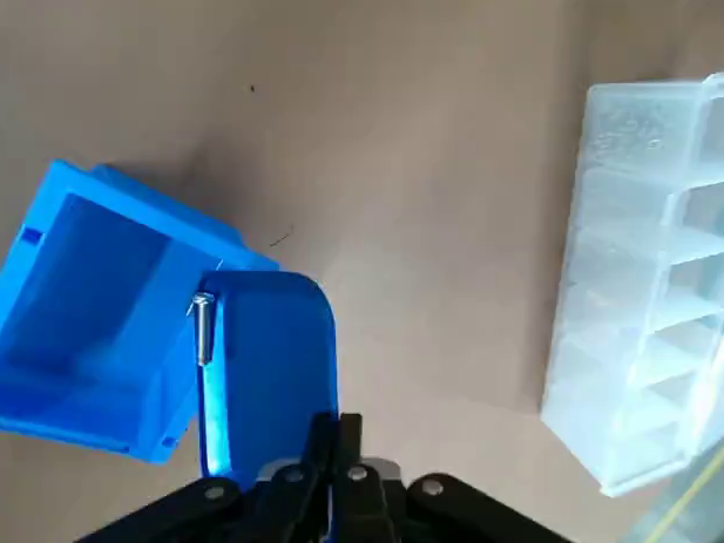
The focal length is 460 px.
What depth would a depth sensor at the camera report for the small blue tray at x=263, y=365 (cm)? Leave out the unit.

15.1

In the actual world, the long screw at x=202, y=328 is how far from the small blue tray at x=263, y=365 (cm)? Leave out the unit.

2.3

From the camera, how far is the long screw at x=202, y=328 (cm)? Leave out the unit.

14.8

Find the depth of the surface at x=265, y=338. In cm, please. Leave out the unit.

15.1

Estimate the true distance between the surface at x=394, y=360 and the surface at x=265, y=338. In cm, please. Leave out the unit.

26.1

Estimate how far from the lens the surface at x=96, y=310 is. In cm, please. Leave out the unit.

29.5

Which is farther away in this picture, the surface at x=388, y=443 or the surface at x=362, y=153?

surface at x=388, y=443

Give the depth of the surface at x=519, y=209 relative to the camera. In cm, please. Leave out the unit.

38.0

